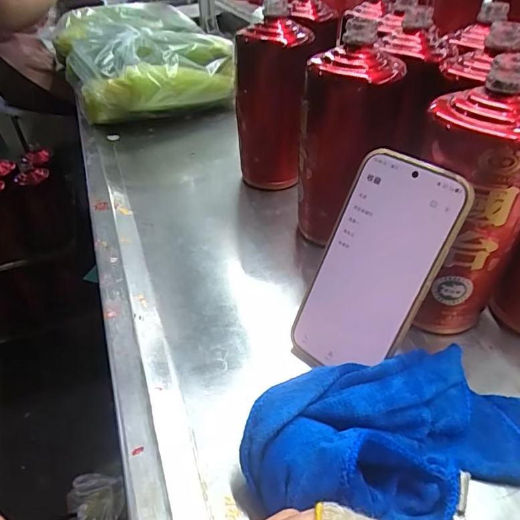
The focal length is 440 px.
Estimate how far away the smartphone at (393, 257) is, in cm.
29.7
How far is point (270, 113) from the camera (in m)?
0.47
